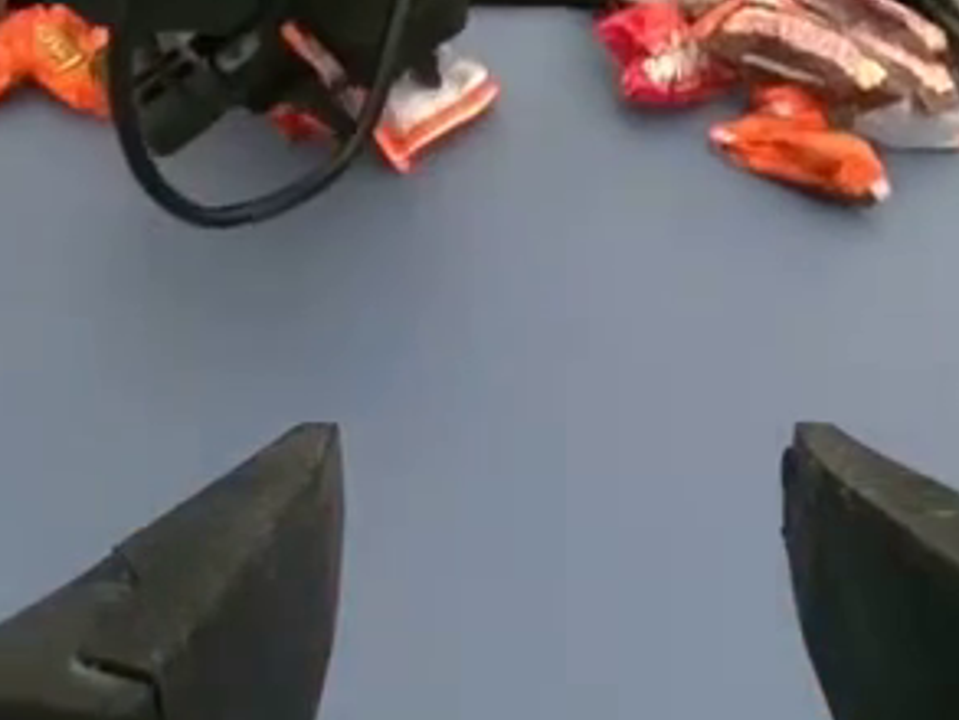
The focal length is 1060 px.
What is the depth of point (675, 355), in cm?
38.1
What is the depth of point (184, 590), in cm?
6.8
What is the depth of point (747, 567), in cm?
31.8
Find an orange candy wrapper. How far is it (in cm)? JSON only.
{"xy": [806, 158], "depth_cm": 45.5}
